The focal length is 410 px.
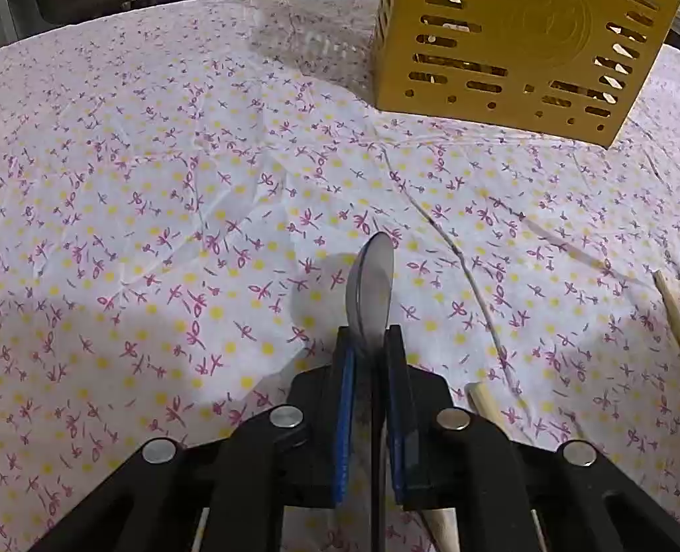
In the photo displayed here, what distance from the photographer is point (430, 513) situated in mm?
99

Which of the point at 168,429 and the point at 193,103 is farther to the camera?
the point at 193,103

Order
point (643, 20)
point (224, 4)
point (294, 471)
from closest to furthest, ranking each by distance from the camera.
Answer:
point (294, 471), point (643, 20), point (224, 4)

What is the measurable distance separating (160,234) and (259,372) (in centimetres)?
6.5

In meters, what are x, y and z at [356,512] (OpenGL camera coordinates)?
(0.003, -0.066, -0.101)

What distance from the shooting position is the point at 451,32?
0.523 ft

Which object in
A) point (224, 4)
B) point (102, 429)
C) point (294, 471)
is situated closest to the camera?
point (294, 471)

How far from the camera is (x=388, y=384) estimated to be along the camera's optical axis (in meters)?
0.092

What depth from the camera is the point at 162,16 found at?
24.7 centimetres

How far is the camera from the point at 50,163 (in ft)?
0.519

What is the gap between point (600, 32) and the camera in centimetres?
14.6

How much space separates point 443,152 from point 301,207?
7.4 centimetres

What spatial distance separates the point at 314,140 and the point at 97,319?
0.118 m

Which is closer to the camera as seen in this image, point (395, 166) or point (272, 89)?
point (395, 166)

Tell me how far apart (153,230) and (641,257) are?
214mm

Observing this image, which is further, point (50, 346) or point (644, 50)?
point (644, 50)

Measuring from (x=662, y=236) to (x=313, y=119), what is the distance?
0.191 metres

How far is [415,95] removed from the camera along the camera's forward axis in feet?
0.623

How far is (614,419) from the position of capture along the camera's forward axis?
0.381 feet

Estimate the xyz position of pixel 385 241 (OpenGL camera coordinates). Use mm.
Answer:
(15, 12, -137)

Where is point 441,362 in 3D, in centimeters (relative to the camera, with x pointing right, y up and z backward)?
(3.2, -2.8, -12.7)

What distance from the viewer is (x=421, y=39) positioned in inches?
6.51

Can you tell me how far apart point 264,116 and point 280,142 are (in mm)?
22
